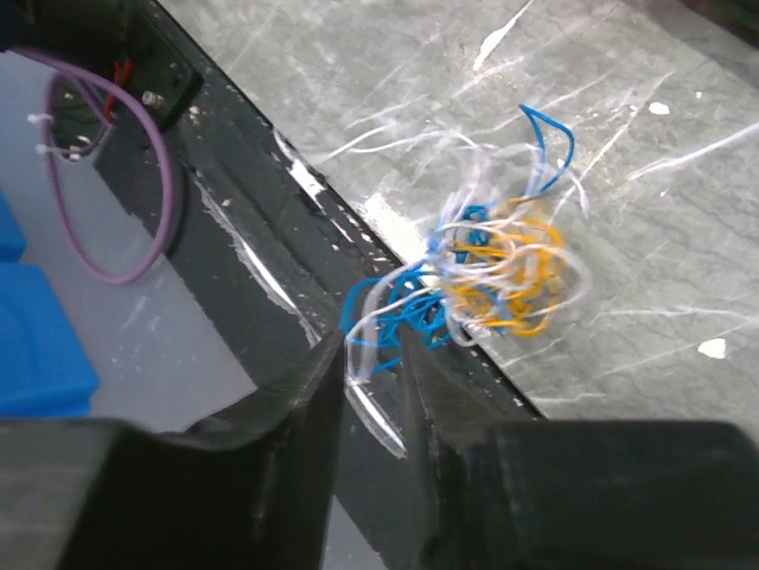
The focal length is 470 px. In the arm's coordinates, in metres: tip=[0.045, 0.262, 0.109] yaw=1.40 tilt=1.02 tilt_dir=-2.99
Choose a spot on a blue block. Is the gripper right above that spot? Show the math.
Blue block: at (49, 379)
Spot straight below the gripper: (467, 330)
Error right in the picture ≈ -0.288 m
Error up in the picture ≈ -0.038 m
Picture right, in the arm's axes = (cos(yaw), sin(yaw)) = (cos(1.40), sin(1.40)) = (0.170, 0.985)
Picture up, in the arm's axes = (-sin(yaw), cos(yaw)) = (-0.985, 0.170)
Move = error right × picture right + error up × picture up = -0.288 × (0.170, 0.985) + (-0.038) × (-0.985, 0.170) = (-0.012, -0.290) m
Goal = tip + move = (0.045, 0.262) + (-0.012, -0.290) = (0.033, -0.028) m
Distance to move = √((-0.012)² + (-0.290)²) = 0.290 m
Lined up (within 0.02 m)? 0.290 ≥ 0.02, so no
